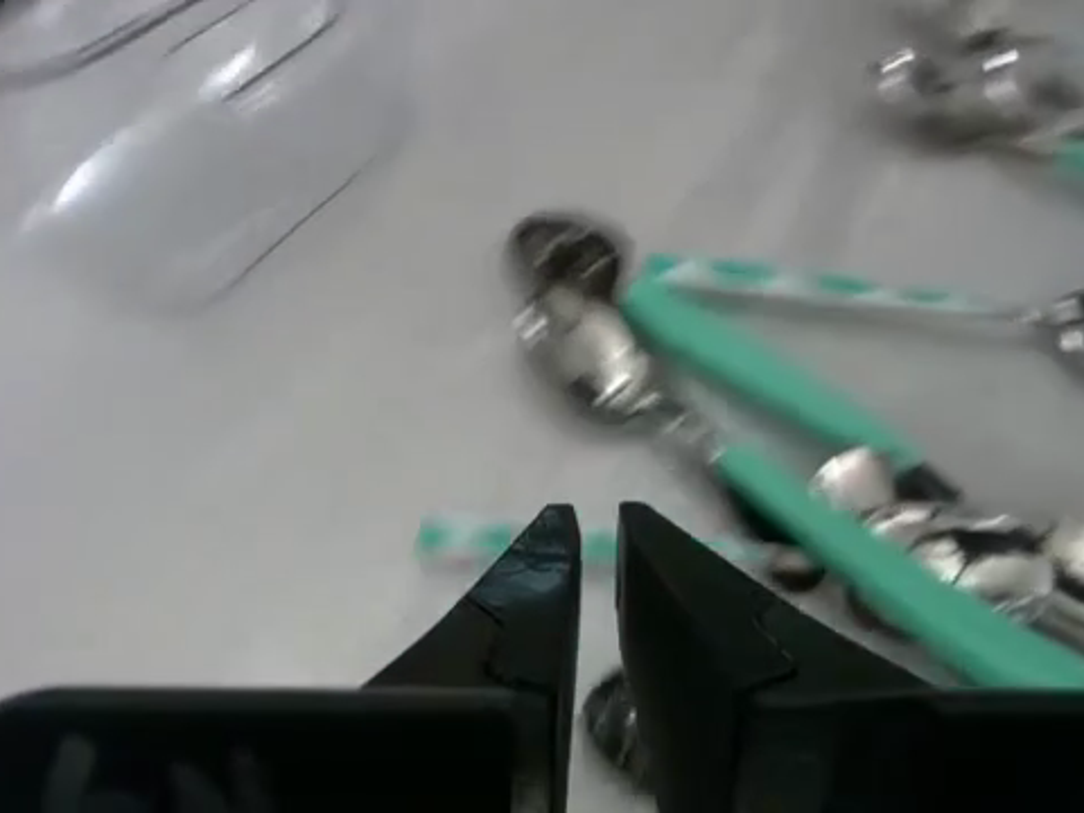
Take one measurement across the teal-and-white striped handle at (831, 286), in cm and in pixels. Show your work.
Real size: about 12.6 cm
Edge pixels: (646, 268), (990, 303)
Size in pixels = sqrt((990 - 646)^2 + (303 - 268)^2) = 346 px
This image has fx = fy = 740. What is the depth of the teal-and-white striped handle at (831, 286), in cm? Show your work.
Depth = focal length * real size / size in pixels = 740 * 12.6 / 346 = 26.9 cm
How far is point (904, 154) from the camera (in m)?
0.310
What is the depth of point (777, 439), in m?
0.241
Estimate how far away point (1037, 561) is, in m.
0.205
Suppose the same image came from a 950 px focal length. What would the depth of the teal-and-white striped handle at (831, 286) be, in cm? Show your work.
Depth = focal length * real size / size in pixels = 950 * 12.6 / 346 = 34.6 cm
